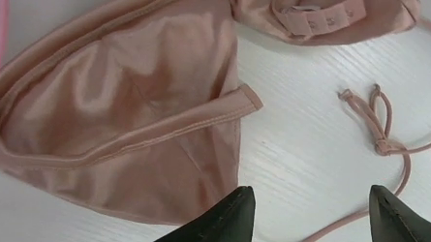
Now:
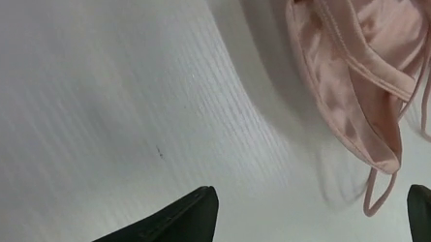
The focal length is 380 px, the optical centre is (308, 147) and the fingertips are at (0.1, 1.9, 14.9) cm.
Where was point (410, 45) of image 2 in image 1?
[205, 61]
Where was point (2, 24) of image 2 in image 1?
out of view
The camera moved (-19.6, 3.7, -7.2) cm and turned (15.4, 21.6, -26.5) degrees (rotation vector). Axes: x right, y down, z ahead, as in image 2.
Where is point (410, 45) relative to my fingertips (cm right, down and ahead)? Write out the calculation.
In image 1: (205, 61)
Lens distortion: small
Corrected for the turn = (205, 61) rotated by (-15.4, -21.6, 26.5) degrees = (75, 79)
Parallax in x = 75 - 410 = -335 px
Pixels from centre = 75 - 308 = -233 px
Depth = (focal length * move right - pixels from centre * move ahead) / parallax = (380 * (-19.6) - (-233) * (-7.2)) / (-335) = (-7448 - 1677.6) / (-335) = -9125.6 / (-335) = 27.2 cm
Right of the camera = (x - centre x) * depth / focal length = (410 - 308) * 27.2 / 380 = 7.3 cm
Down from the camera = (y - centre y) * depth / focal length = (45 - 147) * 27.2 / 380 = -7.3 cm
Offset = (right, down, depth) - fingertips = (7.3, -7.3, 27.2) - (0.1, 1.9, 14.9) = (7.2, -9.2, 12.3) cm
Would closing now pinch that exact spot? no
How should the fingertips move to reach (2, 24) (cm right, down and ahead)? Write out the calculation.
In image 1: out of view, so can't triangulate
Estimated depth ≈ 15.6 cm
Right of the camera = (x - centre x) * depth / focal length = (2 - 308) * 15.6 / 380 = -12.6 cm
Down from the camera = (y - centre y) * depth / focal length = (24 - 147) * 15.6 / 380 = -5.0 cm
Offset = (right, down, depth) - fingertips = (-12.6, -5.0, 15.6) - (0.1, 1.9, 14.9) = (-12.7, -6.9, 0.7) cm
Would closing now pinch that exact spot? no
